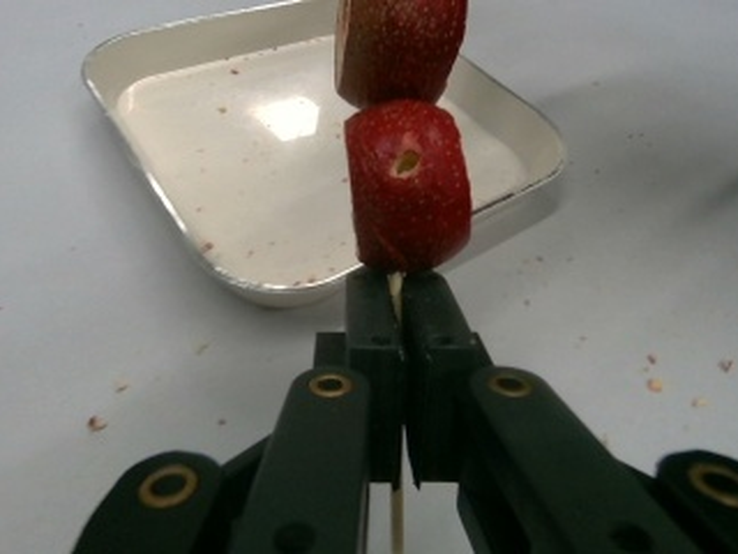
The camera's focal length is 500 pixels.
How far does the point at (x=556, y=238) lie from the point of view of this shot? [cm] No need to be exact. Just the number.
19
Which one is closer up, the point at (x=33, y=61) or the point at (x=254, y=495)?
point at (x=254, y=495)
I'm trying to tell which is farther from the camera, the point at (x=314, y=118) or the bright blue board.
Not in this picture.
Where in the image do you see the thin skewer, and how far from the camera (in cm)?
(x=395, y=287), 10 cm
